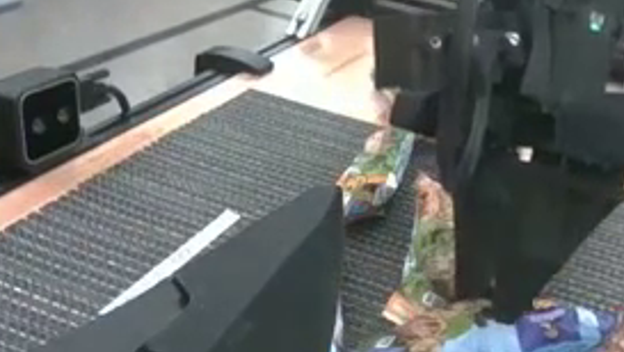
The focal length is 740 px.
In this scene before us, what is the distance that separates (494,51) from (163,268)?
0.678 ft

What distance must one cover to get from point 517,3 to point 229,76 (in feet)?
1.205

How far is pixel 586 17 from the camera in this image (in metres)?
0.298

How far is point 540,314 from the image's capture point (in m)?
0.343

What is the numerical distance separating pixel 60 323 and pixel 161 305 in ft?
1.006

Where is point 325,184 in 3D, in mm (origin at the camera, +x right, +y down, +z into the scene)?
(11, 4, 490)

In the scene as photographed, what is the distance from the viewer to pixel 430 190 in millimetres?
449

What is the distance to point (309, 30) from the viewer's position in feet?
2.463

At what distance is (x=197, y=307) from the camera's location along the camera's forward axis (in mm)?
74

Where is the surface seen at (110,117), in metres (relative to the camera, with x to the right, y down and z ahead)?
(-0.132, -0.041, 0.531)

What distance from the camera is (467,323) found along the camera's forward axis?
338mm

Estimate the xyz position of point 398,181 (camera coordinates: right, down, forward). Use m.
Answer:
(0.056, 0.003, 0.471)

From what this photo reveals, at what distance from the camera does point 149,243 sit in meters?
0.418

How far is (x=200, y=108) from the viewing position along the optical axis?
57.1 cm

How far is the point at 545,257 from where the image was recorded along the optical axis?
1.030ft

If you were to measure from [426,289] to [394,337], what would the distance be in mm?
34

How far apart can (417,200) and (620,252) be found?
0.130 m

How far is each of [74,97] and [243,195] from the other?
0.379 feet
